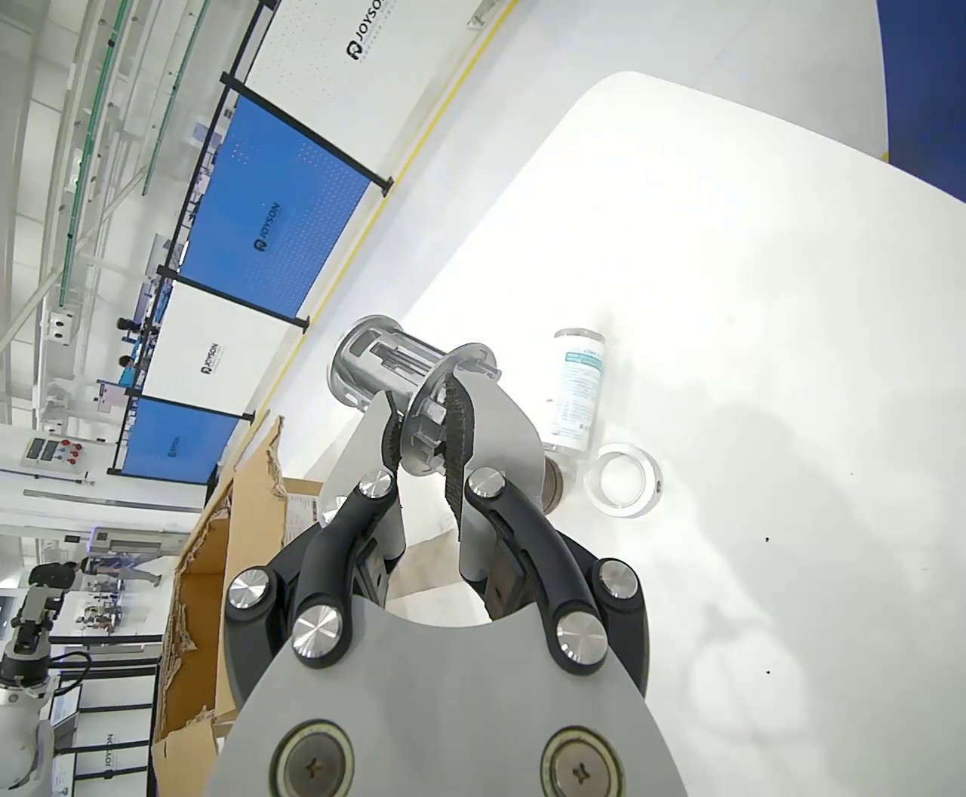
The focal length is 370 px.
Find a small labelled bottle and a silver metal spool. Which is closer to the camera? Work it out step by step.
Small labelled bottle: at (577, 389), depth ≈ 26.0 cm
Silver metal spool: at (373, 361), depth ≈ 15.9 cm
Depths: 15.9 < 26.0
Closer to the camera: silver metal spool
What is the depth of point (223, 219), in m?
2.52
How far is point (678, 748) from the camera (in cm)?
18.4
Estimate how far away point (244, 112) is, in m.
2.13
